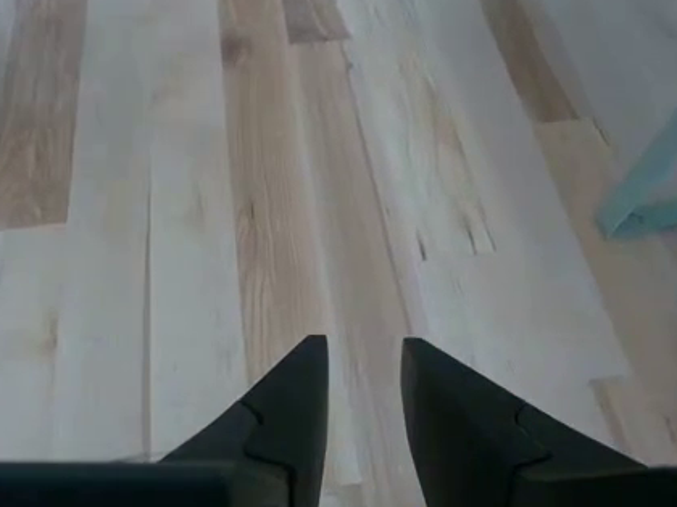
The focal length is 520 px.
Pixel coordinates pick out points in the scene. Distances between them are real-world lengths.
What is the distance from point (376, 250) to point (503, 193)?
0.259ft

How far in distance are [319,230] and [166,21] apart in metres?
0.191

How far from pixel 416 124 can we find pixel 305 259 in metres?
0.110

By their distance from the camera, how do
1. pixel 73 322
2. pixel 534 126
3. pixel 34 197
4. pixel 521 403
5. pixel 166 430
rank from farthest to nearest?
pixel 534 126 > pixel 34 197 > pixel 73 322 > pixel 166 430 > pixel 521 403

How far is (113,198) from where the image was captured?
279 millimetres

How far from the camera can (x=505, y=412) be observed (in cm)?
7.2

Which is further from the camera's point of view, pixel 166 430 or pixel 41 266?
pixel 41 266

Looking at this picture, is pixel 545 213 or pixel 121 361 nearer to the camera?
pixel 121 361

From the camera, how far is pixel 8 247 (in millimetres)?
263

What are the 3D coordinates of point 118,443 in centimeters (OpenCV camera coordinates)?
(-9.5, 8.2, 22.0)

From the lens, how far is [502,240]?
275 mm

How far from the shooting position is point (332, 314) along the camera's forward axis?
25.2 cm

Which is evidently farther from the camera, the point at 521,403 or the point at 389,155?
the point at 389,155

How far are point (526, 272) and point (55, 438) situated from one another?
9.16 inches

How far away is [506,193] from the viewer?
290mm

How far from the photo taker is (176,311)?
0.820 feet

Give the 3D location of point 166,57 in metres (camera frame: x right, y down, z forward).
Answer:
(-0.109, -0.124, 0.331)

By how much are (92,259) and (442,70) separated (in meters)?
0.234

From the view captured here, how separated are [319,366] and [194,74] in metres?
0.282

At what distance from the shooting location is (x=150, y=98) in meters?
0.314

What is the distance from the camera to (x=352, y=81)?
0.326 meters

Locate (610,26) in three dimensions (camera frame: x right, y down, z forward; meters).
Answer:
(0.179, -0.150, 0.357)

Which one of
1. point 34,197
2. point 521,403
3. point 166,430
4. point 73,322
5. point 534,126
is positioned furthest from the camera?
point 534,126
